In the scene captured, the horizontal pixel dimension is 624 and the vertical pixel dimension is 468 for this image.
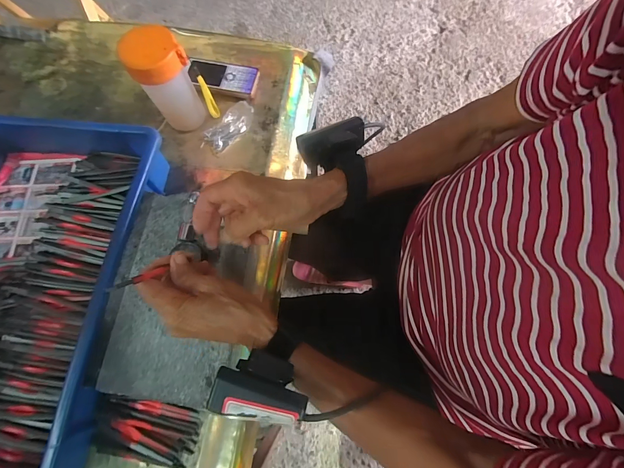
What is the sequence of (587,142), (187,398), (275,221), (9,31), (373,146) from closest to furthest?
(587,142), (275,221), (187,398), (9,31), (373,146)

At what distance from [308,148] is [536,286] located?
0.219m

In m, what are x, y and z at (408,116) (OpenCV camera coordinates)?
(0.352, -0.427, 1.126)

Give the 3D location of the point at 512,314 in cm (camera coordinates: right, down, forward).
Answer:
(13.8, 5.6, 21.2)

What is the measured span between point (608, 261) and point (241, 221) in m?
0.246

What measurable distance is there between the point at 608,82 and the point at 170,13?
5.374 ft

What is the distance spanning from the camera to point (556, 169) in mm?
197

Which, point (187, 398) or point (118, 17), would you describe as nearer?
point (187, 398)

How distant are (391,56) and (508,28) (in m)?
0.479

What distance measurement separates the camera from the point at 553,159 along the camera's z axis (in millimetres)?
198

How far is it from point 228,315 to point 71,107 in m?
0.496

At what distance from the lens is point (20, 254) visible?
41.9 centimetres

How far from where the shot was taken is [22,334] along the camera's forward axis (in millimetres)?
352

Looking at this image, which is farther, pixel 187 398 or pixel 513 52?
pixel 513 52

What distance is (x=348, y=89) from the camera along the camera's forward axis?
1.176m

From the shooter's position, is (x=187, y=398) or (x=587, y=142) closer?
(x=587, y=142)

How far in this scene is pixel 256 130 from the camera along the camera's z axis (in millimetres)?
490

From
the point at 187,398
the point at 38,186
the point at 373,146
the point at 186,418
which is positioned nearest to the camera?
the point at 187,398

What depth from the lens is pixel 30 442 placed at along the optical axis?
1.068ft

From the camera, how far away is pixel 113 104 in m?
0.508

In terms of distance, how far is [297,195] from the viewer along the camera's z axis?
27.2cm

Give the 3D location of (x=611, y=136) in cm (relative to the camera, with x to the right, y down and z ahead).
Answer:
(16.1, -5.2, 16.6)

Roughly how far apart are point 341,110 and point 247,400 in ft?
3.636
